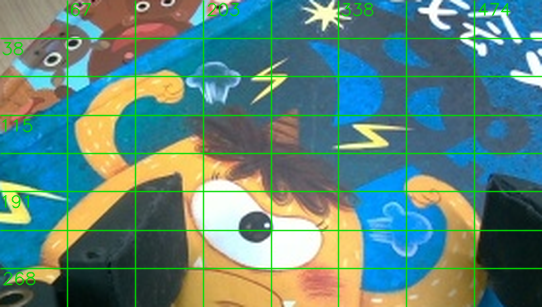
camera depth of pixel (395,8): 15.0 centimetres
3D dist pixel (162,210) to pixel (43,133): 7.0 centimetres
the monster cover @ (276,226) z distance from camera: 10.8 centimetres
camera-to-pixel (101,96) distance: 13.5 centimetres
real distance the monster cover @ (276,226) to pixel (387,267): 2.9 centimetres
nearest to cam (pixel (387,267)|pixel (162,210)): pixel (162,210)
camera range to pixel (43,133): 12.9 centimetres
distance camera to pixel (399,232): 10.5 centimetres
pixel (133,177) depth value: 11.8 centimetres
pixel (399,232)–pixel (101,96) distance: 9.8 centimetres
